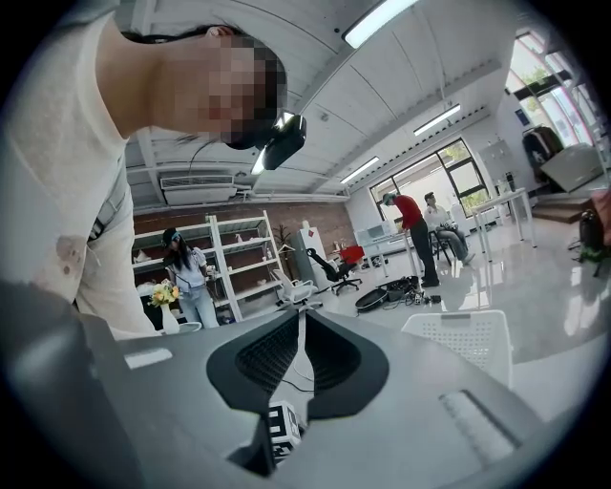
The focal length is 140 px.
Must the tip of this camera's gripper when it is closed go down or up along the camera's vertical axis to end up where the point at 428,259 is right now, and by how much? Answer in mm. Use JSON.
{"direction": "down", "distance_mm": 183}

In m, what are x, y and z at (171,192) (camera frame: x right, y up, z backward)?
(-2.264, 0.832, -1.906)

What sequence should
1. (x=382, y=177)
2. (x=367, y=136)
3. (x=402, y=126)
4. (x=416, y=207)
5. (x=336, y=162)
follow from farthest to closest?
(x=382, y=177), (x=336, y=162), (x=367, y=136), (x=402, y=126), (x=416, y=207)

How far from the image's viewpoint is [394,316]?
1.275 metres

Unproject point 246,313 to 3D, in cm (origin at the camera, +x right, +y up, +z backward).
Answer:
(-114.9, -147.4, -265.2)

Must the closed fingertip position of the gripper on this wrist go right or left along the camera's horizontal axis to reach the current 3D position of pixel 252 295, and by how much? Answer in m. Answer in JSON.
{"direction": "left", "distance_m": 1.062}

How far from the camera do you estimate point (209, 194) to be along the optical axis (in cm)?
246.0

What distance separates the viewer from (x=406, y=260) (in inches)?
124.14

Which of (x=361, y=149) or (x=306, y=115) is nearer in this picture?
(x=306, y=115)

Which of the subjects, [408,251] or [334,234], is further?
[334,234]

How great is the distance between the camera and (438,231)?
1.847 metres

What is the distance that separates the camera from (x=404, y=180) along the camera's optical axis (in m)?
3.980

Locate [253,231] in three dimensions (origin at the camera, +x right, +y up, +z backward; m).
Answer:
(-1.144, 0.215, -3.210)

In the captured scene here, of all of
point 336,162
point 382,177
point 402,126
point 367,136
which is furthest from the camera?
point 382,177

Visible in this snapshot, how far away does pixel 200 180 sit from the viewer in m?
2.109

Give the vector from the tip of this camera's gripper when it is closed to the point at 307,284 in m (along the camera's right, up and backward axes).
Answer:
(0.074, -0.626, -2.120)

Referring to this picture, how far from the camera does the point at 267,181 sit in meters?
3.353

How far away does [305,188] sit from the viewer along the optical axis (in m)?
4.376

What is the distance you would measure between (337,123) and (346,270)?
270.9cm

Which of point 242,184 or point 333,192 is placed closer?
point 242,184

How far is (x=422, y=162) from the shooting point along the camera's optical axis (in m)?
3.393

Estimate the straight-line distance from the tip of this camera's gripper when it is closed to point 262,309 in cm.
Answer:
320.7

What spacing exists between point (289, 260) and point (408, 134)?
172.78 inches

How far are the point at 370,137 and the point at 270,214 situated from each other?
118.09 inches

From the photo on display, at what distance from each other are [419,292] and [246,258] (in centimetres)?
301.0

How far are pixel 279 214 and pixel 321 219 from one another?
1.489 m

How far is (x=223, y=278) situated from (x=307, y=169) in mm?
3012
